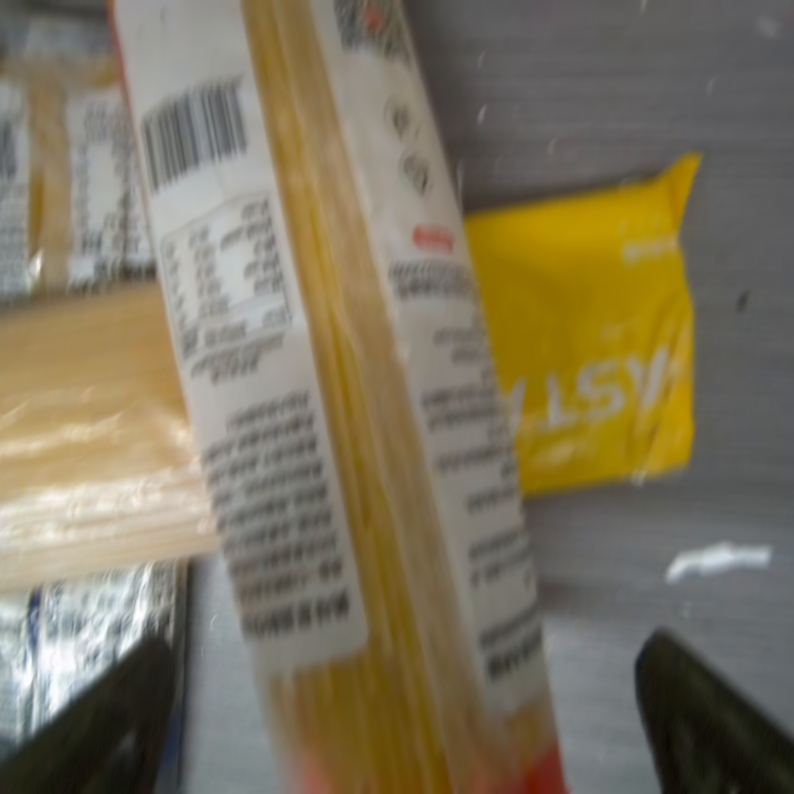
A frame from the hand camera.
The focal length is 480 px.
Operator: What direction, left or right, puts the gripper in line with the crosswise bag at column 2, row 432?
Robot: left
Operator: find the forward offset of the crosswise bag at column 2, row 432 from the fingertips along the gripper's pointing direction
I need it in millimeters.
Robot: 54 mm
